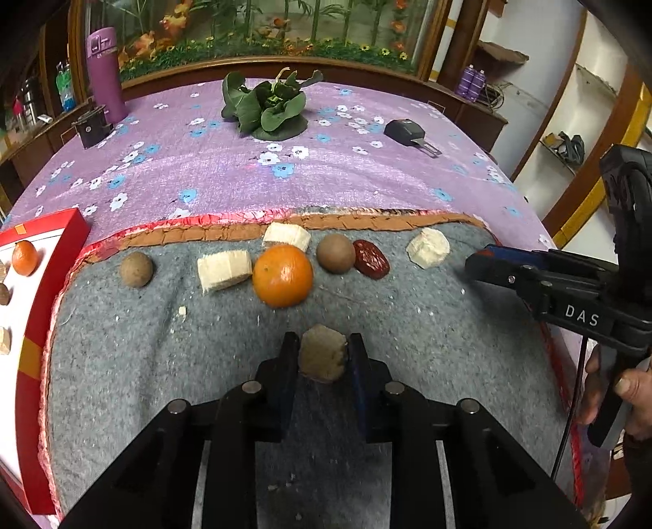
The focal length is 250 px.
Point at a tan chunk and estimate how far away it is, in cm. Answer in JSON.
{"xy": [322, 353], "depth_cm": 11.1}
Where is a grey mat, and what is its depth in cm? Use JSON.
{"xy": [122, 366], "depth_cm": 10.3}
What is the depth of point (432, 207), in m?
0.23
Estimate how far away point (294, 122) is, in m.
0.27
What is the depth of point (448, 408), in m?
0.07
